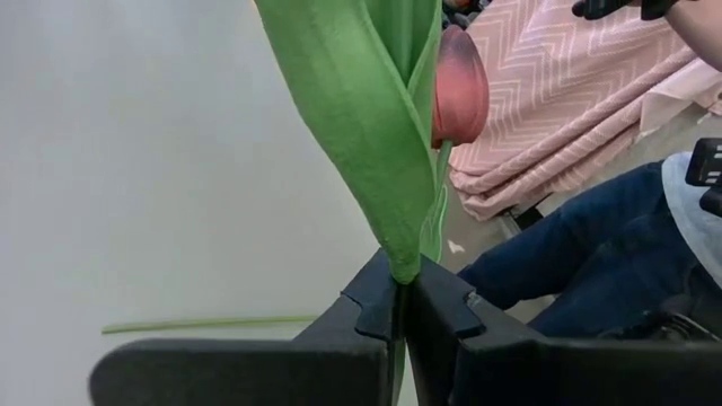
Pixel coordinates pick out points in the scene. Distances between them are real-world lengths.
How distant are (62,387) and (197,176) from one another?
20.7cm

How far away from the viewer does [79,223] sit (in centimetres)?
30.0

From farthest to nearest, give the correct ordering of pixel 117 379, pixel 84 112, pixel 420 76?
1. pixel 84 112
2. pixel 420 76
3. pixel 117 379

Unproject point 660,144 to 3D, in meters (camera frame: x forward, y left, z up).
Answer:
(1.509, -1.236, 0.259)

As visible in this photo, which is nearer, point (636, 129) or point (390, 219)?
point (390, 219)

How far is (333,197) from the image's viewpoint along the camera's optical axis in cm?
45.4

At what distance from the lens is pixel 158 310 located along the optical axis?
0.294 m

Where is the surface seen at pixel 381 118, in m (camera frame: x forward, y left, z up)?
(0.062, -0.003, 0.015)

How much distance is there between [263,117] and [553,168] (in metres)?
1.656

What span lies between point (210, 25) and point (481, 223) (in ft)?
6.041

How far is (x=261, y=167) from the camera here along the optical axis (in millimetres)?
427

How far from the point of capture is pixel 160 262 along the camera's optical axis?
31.5 centimetres

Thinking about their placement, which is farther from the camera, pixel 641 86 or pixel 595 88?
pixel 595 88

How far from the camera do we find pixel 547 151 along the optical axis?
69.55 inches

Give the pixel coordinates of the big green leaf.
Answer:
[361, 124]

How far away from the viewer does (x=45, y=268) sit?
0.273 metres

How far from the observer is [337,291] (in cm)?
38.4

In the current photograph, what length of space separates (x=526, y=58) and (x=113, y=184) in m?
1.936
